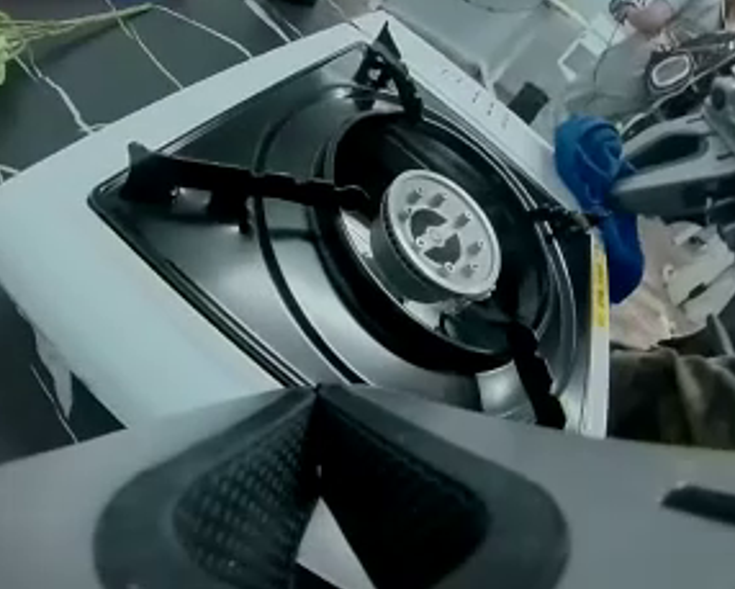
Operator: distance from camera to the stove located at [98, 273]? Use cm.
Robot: 10.8 centimeters
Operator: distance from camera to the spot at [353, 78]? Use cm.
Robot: 19.7 centimeters
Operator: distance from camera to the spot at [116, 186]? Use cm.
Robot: 11.2 centimeters
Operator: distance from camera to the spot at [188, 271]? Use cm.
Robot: 11.9 centimeters
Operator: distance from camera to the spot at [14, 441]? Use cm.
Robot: 12.4 centimeters
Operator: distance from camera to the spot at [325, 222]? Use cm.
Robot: 14.4 centimeters
